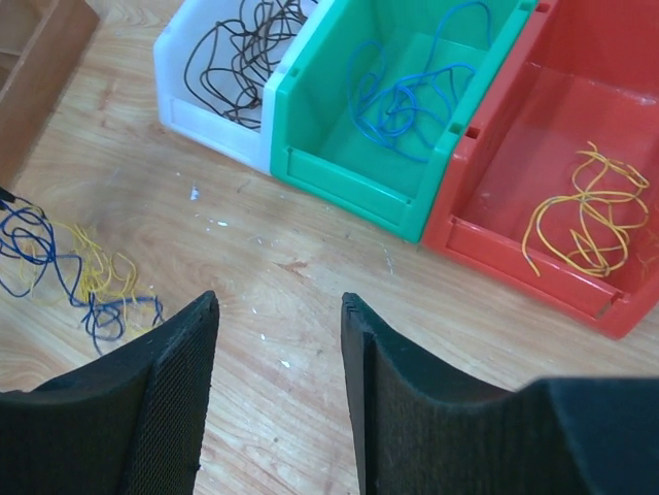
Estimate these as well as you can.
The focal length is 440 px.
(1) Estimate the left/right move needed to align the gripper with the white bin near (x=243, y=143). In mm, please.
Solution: left 36
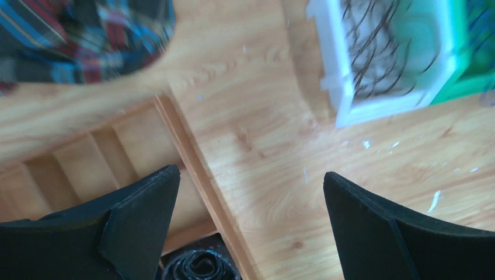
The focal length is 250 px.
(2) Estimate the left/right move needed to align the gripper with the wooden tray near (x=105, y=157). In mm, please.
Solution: left 169
